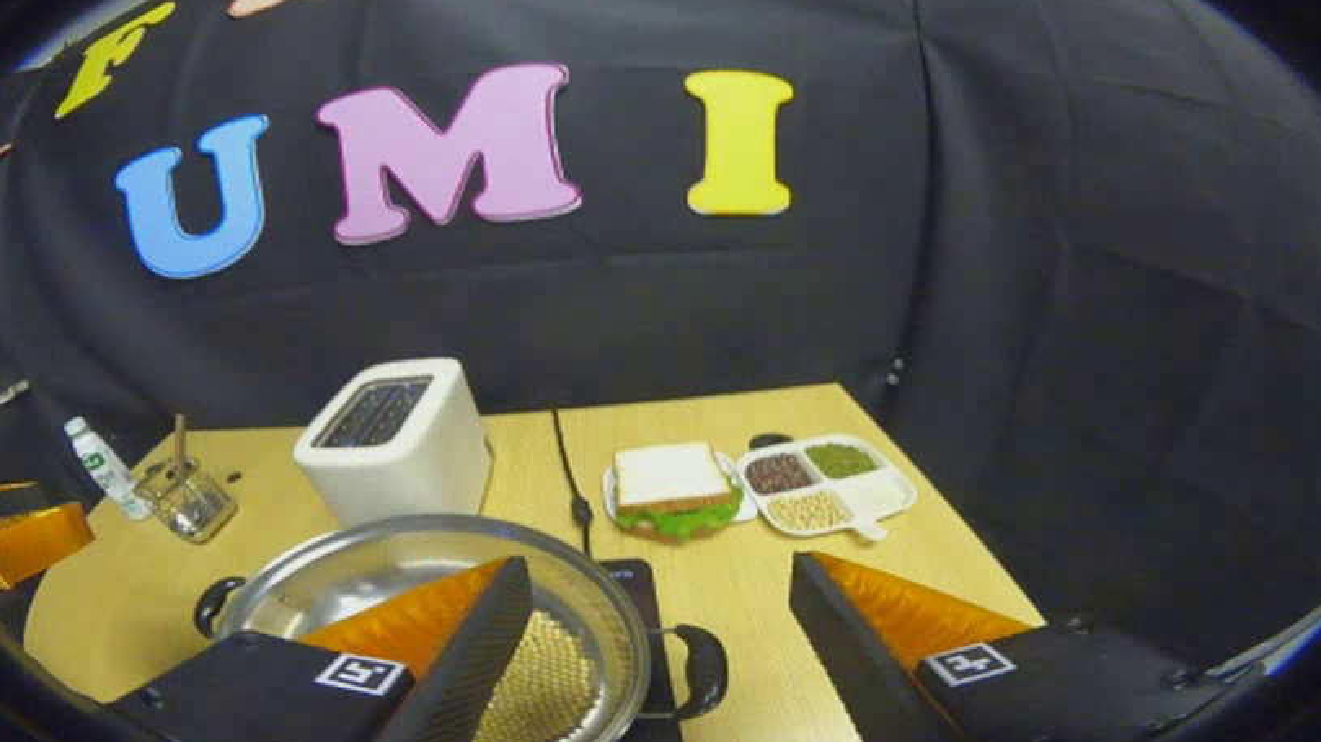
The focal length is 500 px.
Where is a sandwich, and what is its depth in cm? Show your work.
Location: (675, 493)
Endpoints: (615, 490), (741, 490)
Apparent size = 741 − 615 = 126 px
Actual size ≈ 10.4 cm
Distance from the camera = focal length × actual size / apparent size = 500 × 10.4 / 126 = 41.3 cm
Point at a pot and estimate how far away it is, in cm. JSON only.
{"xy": [357, 566], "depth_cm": 29.5}
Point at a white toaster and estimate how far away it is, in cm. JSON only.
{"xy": [393, 452], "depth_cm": 32.8}
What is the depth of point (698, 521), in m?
0.400
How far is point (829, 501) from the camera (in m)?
0.432
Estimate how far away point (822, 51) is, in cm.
45.7
